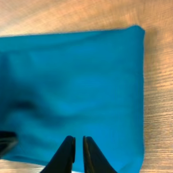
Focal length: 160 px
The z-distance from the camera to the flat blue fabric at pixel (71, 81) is 21.5cm.
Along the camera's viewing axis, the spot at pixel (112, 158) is 20.2cm out.
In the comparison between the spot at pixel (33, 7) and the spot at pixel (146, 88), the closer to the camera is the spot at pixel (146, 88).
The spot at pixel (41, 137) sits 23.2cm from the camera.
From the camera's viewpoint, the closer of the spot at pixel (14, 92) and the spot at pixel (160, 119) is the spot at pixel (160, 119).
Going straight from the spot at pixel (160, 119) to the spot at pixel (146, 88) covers 4.0cm.
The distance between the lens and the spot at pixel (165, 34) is 18.2cm.
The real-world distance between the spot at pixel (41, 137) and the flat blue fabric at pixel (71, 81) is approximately 9.6cm.
